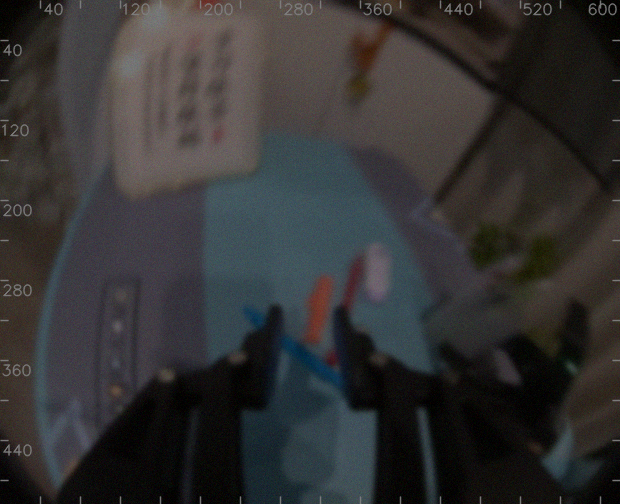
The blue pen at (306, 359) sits 0.173 metres from the camera.
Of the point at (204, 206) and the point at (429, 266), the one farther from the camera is the point at (429, 266).
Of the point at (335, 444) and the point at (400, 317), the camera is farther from the point at (400, 317).
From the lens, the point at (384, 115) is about 0.570 metres away.
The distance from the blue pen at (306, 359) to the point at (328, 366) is 0.019 metres.
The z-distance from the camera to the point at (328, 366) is 0.173 metres.
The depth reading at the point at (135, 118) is 0.181 metres.
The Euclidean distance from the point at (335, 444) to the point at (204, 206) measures 0.267 metres.
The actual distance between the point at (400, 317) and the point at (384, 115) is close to 0.581 metres.
